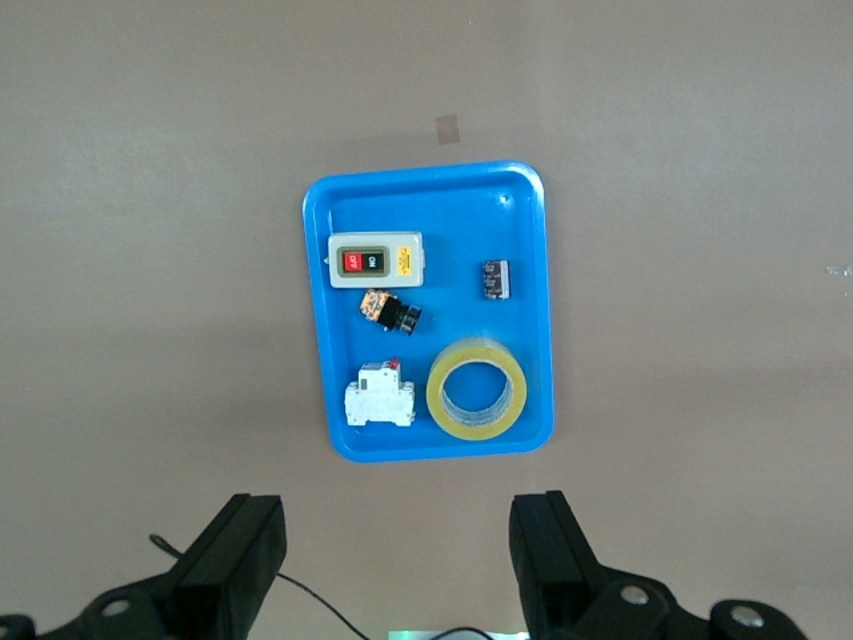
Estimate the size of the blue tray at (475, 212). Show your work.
True size: about 33.2 cm
Edges: (421, 168), (441, 456)
Size in the image = sqrt((441 - 421)^2 + (456 - 168)^2) = 289 px
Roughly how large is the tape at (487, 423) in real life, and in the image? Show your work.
True size: about 11.5 cm
Edges: (476, 338), (476, 439)
Size in the image = 439 - 338 = 101 px
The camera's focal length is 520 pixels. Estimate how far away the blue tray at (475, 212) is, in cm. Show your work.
Distance from the camera = focal length * true size / size in the image = 520 * 33.2 / 289 = 59.7 cm
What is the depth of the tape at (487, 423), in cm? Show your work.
Distance from the camera = focal length * true size / size in the image = 520 * 11.5 / 101 = 59.2 cm
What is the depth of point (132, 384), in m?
0.64
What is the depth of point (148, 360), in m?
0.63
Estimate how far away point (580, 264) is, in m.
0.60
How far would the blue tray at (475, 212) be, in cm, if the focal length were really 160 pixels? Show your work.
Distance from the camera = focal length * true size / size in the image = 160 * 33.2 / 289 = 18.4 cm
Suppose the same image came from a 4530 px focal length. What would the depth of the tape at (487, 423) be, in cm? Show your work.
Distance from the camera = focal length * true size / size in the image = 4530 * 11.5 / 101 = 515.8 cm
